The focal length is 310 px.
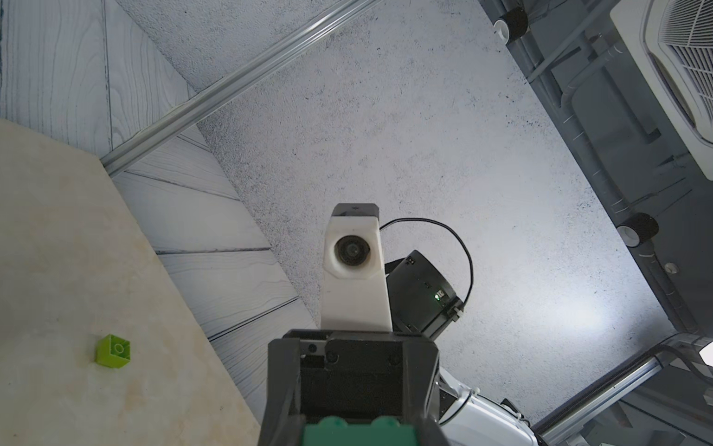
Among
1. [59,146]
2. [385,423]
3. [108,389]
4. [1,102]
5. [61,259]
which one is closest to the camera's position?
[385,423]

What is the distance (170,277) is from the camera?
27.01 inches

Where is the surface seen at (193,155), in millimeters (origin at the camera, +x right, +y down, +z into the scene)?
(-380, -143, 733)

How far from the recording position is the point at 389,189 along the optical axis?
0.77 meters

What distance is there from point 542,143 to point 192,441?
90.9cm

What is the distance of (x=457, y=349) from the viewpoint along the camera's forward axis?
2.448 ft

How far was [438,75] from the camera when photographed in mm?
780

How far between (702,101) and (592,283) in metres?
1.24

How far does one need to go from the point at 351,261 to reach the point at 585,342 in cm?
82.6

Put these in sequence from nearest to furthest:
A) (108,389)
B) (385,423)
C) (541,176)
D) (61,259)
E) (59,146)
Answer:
(385,423) → (108,389) → (61,259) → (59,146) → (541,176)

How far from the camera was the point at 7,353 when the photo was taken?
0.31m

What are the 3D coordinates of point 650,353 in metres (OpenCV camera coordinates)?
(0.694, 0.290, 0.726)

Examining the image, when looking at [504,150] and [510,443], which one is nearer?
[510,443]

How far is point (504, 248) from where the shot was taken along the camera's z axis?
756mm

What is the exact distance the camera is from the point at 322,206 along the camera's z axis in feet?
2.56

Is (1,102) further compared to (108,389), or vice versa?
(1,102)

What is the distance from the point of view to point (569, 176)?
75.9cm

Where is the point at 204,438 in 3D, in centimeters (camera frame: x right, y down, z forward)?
(-25.5, 33.8, 49.0)

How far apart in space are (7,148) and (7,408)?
386 millimetres

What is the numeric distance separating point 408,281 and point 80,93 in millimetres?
678

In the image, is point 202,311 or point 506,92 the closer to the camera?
point 202,311

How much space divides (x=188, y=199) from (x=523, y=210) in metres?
0.79

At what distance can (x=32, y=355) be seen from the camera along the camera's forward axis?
32.8 cm
